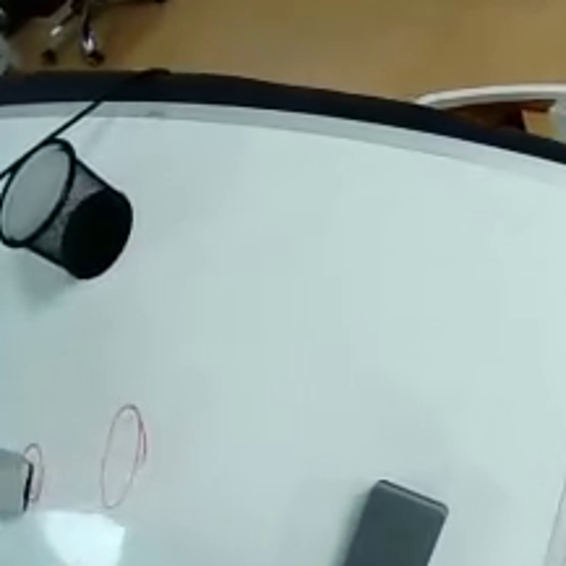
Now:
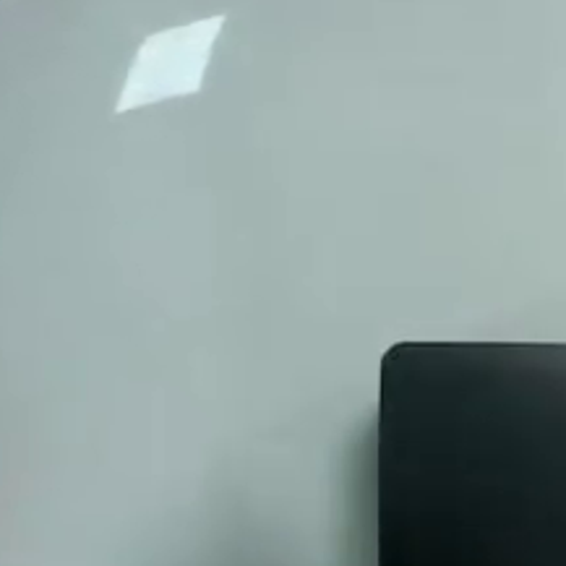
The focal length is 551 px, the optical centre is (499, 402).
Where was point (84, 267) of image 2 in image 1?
[240, 370]
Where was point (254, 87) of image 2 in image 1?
[330, 318]
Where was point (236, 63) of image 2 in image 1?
[324, 298]
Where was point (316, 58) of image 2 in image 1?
[358, 314]
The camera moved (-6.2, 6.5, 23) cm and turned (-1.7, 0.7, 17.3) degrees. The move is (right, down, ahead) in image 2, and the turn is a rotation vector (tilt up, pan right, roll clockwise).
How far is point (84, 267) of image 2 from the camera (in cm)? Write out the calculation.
In image 1: (240, 370)
Lens distortion: too large to triangulate
Depth by eye ≈ 12.9 cm
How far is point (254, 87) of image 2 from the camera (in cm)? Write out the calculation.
In image 1: (330, 318)
Lens distortion: too large to triangulate
Depth by eye ≈ 13.5 cm
